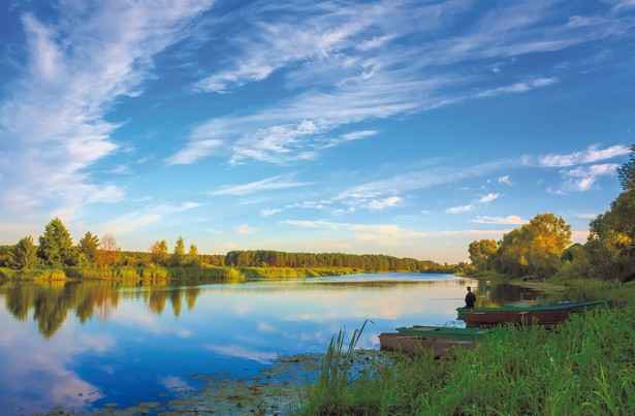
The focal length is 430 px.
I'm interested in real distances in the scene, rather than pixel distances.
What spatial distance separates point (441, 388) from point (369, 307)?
106ft

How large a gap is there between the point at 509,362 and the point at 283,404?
19.5 ft

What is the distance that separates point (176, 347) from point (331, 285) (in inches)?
2225

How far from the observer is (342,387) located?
24.2ft

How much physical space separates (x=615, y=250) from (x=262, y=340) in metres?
32.5

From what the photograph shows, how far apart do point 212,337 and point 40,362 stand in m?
8.49

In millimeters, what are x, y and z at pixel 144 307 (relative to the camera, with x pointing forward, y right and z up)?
(37125, -14883, -8505)

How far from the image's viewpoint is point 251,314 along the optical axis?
33844 millimetres

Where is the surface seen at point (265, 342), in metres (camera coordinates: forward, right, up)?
(22.42, -2.68, -6.96)

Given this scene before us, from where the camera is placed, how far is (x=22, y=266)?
7538 cm

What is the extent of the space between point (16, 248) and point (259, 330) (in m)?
70.1

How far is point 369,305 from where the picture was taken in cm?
4078

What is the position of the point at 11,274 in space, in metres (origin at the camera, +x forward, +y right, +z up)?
(69.44, -49.05, -10.60)

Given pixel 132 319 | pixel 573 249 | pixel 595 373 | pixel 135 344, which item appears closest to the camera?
pixel 595 373

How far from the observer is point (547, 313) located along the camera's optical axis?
2009cm

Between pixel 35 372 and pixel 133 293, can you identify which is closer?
pixel 35 372

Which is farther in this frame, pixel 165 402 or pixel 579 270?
pixel 579 270

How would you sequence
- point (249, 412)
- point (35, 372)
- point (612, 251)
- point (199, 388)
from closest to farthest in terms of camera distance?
point (249, 412)
point (199, 388)
point (35, 372)
point (612, 251)

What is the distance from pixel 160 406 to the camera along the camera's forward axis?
11.8 meters

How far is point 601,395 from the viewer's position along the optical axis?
15.7 feet

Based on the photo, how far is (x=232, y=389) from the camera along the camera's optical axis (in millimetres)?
13070

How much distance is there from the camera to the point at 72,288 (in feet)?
175

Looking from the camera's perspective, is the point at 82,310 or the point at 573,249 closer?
the point at 82,310
